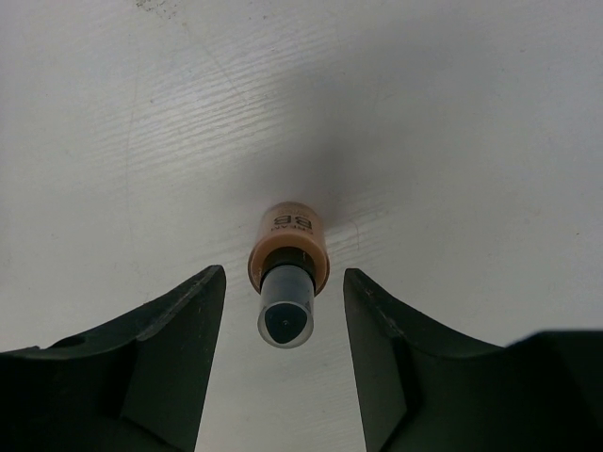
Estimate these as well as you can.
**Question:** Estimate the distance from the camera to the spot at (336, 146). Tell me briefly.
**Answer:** Close to 7.6 inches.

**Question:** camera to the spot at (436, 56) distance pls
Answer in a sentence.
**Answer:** The camera is 7.1 inches from the spot at (436, 56).

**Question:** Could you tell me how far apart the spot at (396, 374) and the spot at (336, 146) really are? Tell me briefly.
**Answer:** Straight line: 5.5 inches.

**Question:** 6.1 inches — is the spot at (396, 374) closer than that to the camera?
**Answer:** yep

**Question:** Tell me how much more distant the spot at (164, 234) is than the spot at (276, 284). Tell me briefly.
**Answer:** Close to 3.1 inches.

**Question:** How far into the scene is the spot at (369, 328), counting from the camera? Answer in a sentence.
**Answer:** I'd estimate 3.9 inches.

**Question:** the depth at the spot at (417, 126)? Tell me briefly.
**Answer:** About 7.5 inches from the camera.

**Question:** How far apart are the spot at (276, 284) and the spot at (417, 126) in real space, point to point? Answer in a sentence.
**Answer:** The distance is about 4.6 inches.

